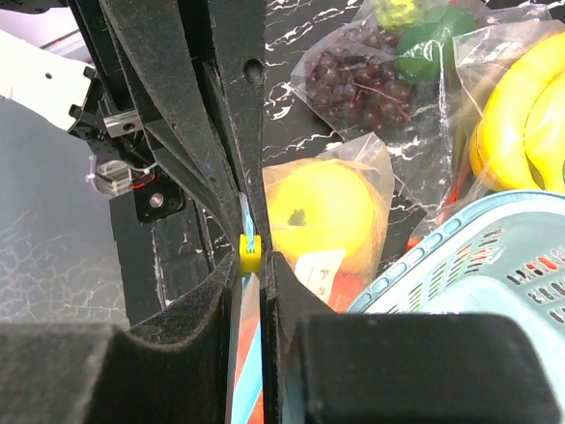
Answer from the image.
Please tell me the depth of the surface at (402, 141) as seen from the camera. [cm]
Approximately 44.7 cm
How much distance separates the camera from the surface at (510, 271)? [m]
Approximately 0.343 m
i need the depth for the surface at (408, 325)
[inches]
Approximately 1.3 in
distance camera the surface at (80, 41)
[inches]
Approximately 25.7 in
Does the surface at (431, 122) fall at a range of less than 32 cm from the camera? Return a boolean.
False
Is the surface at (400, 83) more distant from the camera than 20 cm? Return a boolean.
True
